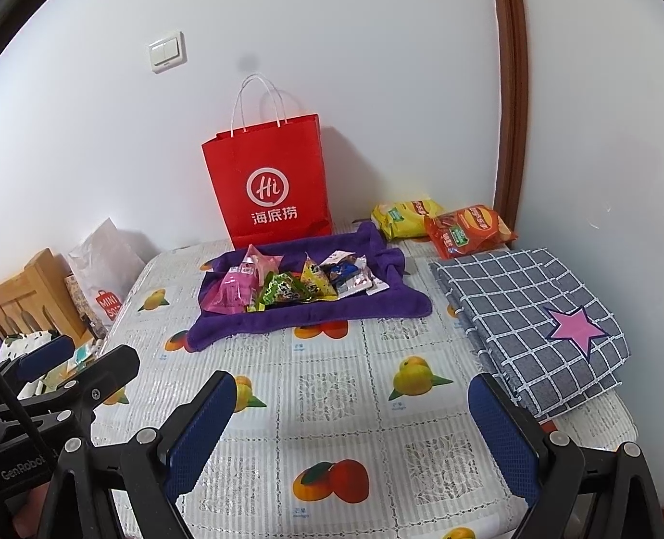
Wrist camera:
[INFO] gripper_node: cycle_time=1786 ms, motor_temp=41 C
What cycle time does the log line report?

1786 ms

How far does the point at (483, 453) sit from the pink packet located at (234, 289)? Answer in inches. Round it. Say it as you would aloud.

seventeen inches

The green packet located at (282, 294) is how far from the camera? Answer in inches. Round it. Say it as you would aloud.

eighteen inches

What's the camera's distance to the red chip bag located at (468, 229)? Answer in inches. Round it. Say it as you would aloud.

twenty-two inches

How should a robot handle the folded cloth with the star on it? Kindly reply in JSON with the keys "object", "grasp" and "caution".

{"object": "folded cloth with a star", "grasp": "pinch all the layers together at a folded edge", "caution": "lift slowly so that it does not unfold or drag nearby items"}

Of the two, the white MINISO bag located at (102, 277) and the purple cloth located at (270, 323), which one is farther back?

the white MINISO bag

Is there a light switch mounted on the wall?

Yes, there is.

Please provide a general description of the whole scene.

A table covered with a fruit-patterned tablecloth stands against pale walls, with black gripper parts visible in the foreground. A purple cloth on the table holds several small colourful packets, with a red paper bag standing behind it. Two snack bags and a folded grey checked cloth bearing a pink star lie towards the right.

